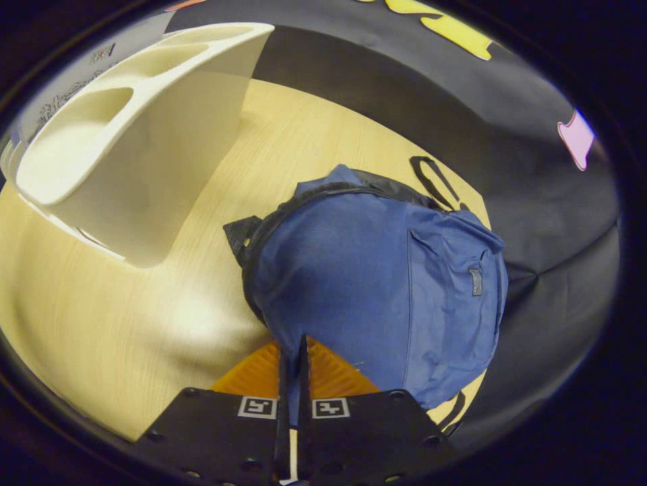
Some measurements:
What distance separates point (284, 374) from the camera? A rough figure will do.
I'd say 9 cm.

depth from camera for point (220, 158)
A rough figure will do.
Roughly 25 cm.

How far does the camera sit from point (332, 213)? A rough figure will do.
Estimated at 23 cm.

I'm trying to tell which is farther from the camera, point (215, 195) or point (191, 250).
Point (215, 195) sits farther back.

